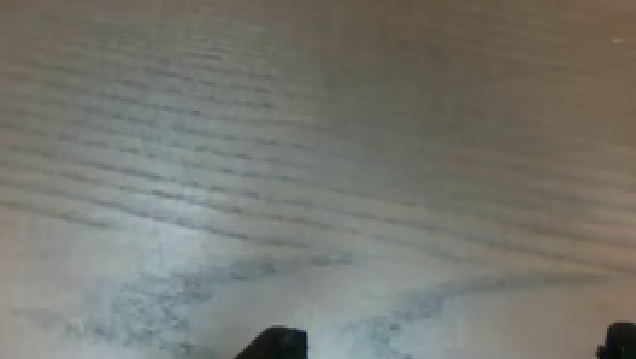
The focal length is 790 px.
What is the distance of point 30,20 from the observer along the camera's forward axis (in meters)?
0.278

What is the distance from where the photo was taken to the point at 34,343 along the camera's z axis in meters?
0.317

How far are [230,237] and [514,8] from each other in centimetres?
13.7

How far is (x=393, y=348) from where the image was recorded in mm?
326

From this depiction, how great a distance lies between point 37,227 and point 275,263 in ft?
0.283

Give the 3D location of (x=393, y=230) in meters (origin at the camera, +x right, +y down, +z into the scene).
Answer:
(0.030, 0.019, 0.309)

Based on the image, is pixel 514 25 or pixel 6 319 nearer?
pixel 514 25

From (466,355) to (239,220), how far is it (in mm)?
110

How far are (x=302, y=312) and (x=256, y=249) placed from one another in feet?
0.105

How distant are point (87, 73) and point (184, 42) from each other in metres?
0.035

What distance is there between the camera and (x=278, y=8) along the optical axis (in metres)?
0.280

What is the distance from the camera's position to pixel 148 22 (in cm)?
28.0

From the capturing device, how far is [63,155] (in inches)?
11.58

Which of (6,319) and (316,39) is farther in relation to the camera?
(6,319)

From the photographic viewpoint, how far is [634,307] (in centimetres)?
32.6

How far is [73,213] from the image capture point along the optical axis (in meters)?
0.301

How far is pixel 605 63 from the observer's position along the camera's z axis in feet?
0.957

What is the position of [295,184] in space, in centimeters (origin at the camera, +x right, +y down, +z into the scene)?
(-0.7, 0.1, 30.2)

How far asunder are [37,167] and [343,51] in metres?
0.115

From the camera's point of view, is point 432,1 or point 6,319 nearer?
point 432,1

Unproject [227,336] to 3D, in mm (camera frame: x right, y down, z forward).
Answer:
(-33, 59, 320)
